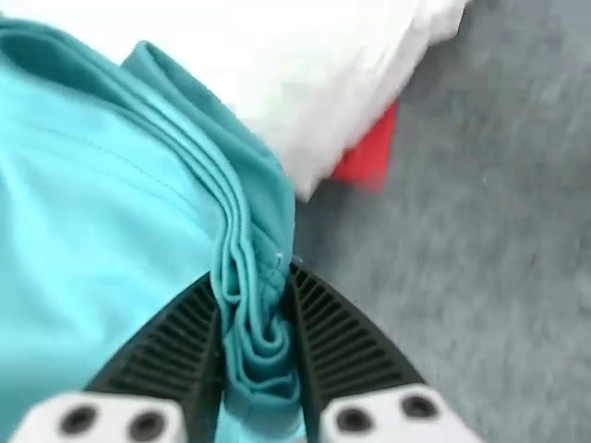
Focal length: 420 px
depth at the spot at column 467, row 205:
17.6 cm
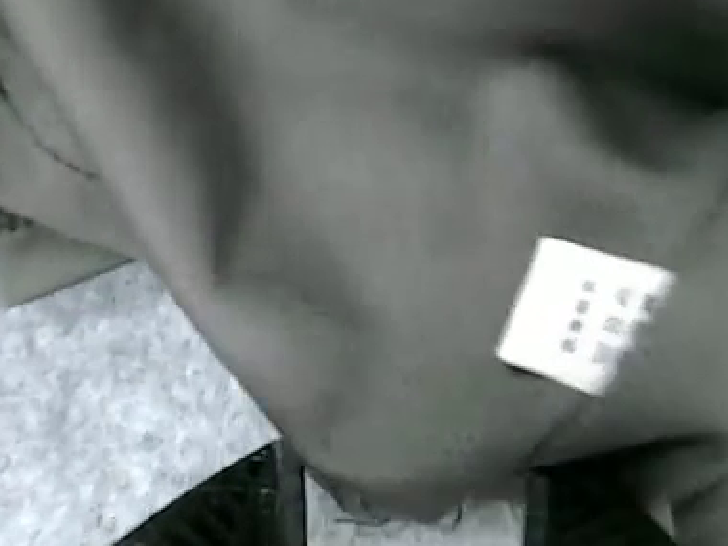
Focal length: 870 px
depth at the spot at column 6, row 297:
12.3 cm
